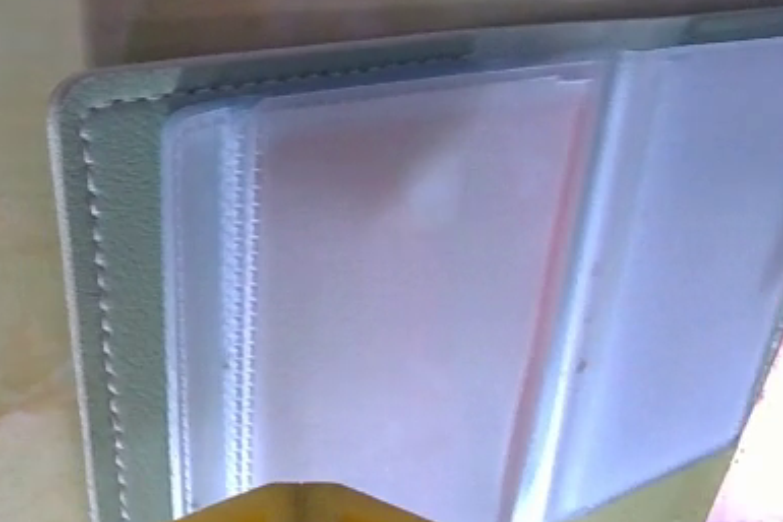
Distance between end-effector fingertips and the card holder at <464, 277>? 43 millimetres.
